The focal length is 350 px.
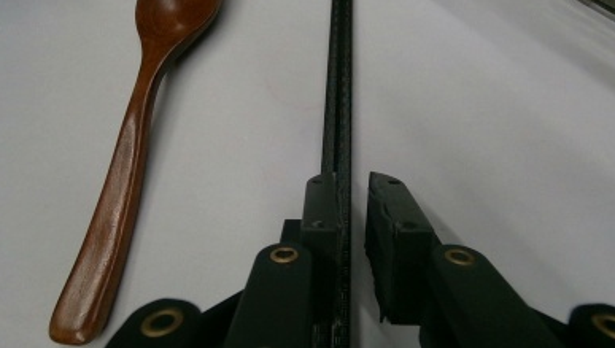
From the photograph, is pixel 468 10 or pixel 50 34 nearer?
pixel 468 10

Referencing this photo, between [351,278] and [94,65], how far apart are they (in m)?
0.158

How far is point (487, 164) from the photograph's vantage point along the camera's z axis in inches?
4.64

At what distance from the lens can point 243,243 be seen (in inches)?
4.71

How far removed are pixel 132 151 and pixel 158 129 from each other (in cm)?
1.7

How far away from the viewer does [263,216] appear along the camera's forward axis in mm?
123

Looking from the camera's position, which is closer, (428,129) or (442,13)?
(428,129)

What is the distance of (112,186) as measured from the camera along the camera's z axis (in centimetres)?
12.8

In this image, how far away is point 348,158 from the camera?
112mm

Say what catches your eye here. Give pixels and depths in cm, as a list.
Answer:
- brown wooden spoon (142,143): 13.4 cm

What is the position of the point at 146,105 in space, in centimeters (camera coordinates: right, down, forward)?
(-6.3, -2.7, 13.8)

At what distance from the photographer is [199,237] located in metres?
0.123

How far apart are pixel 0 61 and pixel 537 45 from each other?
25.0 centimetres

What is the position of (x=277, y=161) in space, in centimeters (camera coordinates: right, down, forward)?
(-1.1, -0.5, 13.1)

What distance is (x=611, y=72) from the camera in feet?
0.409

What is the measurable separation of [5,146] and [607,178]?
235 mm

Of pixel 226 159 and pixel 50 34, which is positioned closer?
pixel 226 159

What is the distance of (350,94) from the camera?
135mm
